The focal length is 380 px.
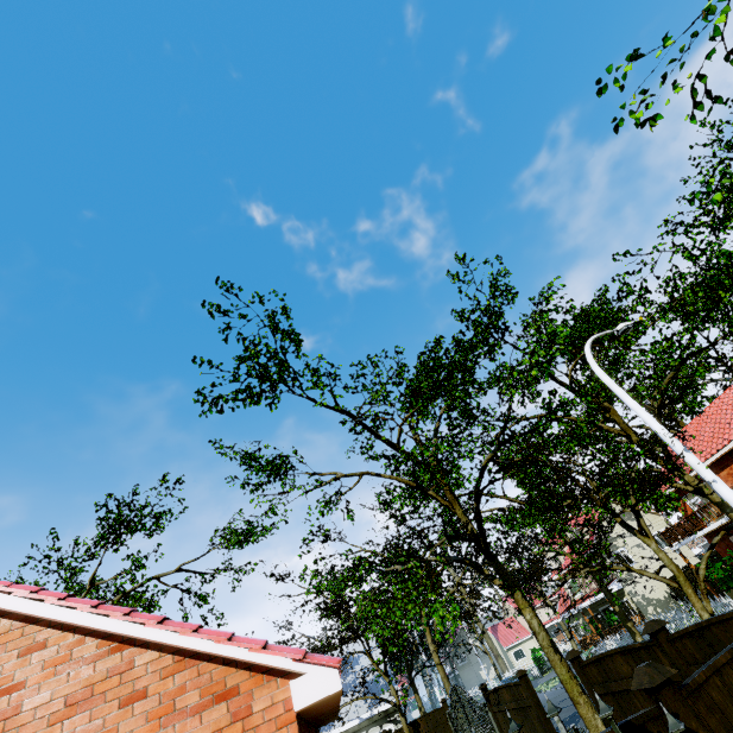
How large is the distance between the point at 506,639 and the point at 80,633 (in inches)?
2935

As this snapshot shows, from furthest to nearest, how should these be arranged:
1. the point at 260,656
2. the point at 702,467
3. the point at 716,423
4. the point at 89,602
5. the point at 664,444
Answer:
the point at 716,423, the point at 664,444, the point at 702,467, the point at 89,602, the point at 260,656

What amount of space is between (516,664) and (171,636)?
227ft

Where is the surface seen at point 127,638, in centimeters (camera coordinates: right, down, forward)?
(-329, 375, 532)

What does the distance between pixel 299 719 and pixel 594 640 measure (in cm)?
3863

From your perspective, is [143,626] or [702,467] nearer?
[143,626]

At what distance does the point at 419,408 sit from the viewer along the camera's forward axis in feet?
51.6

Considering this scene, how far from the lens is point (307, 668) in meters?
4.98

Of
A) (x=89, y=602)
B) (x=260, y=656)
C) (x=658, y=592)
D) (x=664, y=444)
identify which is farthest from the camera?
(x=658, y=592)

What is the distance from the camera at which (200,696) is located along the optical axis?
16.3ft

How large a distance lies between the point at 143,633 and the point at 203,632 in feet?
2.50

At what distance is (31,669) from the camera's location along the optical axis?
505cm

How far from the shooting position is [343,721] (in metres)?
17.3

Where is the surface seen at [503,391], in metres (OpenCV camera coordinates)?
(4.12, 0.75, 11.42)

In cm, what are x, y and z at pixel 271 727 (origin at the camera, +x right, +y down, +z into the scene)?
(-118, 449, 480)

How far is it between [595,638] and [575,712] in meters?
17.4

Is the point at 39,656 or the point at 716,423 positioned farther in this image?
the point at 716,423

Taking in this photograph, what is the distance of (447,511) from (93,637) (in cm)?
1598

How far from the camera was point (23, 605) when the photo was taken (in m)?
5.27

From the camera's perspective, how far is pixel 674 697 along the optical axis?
3.08 metres

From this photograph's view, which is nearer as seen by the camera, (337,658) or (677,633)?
(337,658)

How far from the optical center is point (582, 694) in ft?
40.1

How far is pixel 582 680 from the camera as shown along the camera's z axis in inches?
313
